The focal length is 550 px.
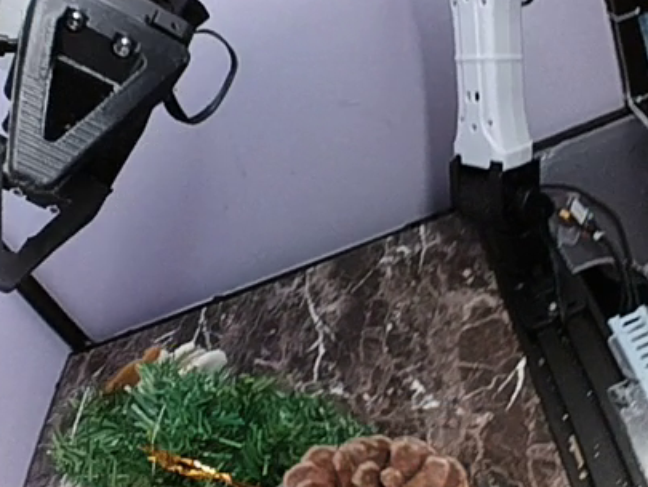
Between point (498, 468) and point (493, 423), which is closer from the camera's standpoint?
point (498, 468)

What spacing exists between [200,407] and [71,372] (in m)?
0.674

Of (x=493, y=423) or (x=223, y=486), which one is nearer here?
(x=223, y=486)

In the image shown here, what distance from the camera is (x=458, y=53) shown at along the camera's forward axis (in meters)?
0.458

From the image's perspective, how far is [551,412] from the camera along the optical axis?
17.30 inches

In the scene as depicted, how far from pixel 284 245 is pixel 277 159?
148mm

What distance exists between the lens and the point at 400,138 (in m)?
0.731

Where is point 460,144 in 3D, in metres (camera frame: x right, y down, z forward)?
(0.125, -0.091, 0.491)

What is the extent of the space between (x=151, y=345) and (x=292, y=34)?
0.492 m

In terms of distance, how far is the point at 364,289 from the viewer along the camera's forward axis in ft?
2.234

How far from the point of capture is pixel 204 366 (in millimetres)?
389

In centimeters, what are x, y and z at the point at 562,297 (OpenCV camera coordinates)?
(23.7, 5.5, 51.1)

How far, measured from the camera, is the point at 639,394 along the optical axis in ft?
1.323

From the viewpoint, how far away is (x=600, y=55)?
25.72 inches

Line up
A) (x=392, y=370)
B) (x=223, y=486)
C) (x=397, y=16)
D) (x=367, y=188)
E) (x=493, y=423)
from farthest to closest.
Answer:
(x=367, y=188) → (x=397, y=16) → (x=392, y=370) → (x=493, y=423) → (x=223, y=486)

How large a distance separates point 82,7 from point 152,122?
22.26 inches

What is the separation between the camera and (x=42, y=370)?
33.61 inches

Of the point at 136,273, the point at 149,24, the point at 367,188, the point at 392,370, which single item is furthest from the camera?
the point at 136,273

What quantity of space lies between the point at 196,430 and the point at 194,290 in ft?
2.094

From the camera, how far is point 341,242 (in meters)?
0.834

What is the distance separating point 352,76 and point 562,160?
0.991 feet

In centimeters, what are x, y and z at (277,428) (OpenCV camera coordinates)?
(-2.7, 10.4, 29.8)

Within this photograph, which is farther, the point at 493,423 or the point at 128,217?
the point at 128,217
